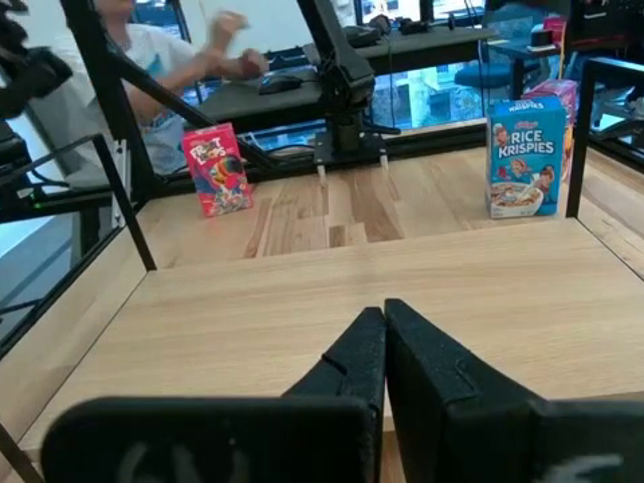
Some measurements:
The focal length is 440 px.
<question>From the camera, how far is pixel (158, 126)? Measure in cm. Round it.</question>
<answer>78 cm.</answer>
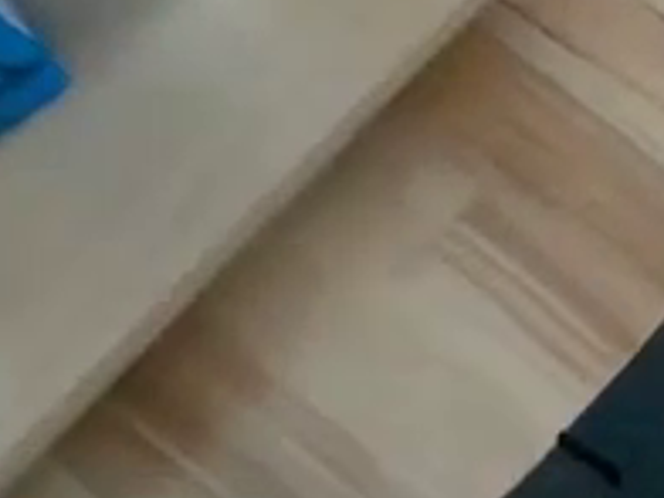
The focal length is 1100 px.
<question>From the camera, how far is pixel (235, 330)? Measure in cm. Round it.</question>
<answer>32 cm.</answer>
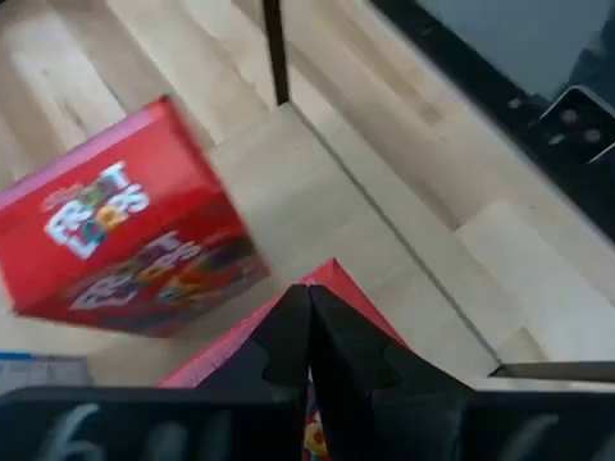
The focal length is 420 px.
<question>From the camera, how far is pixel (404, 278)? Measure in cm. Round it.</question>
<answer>23 cm.</answer>
